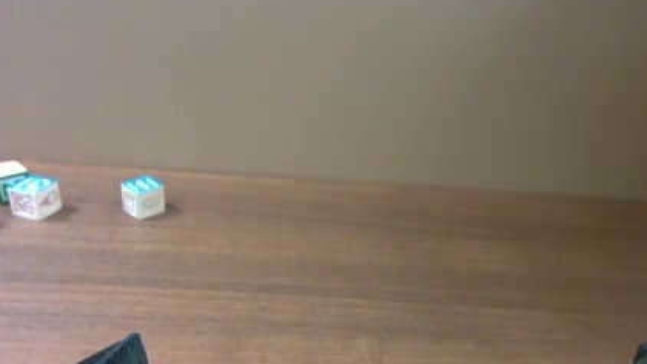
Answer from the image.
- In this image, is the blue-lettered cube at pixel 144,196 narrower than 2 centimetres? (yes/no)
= No
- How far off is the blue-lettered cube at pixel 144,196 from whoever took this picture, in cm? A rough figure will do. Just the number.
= 49
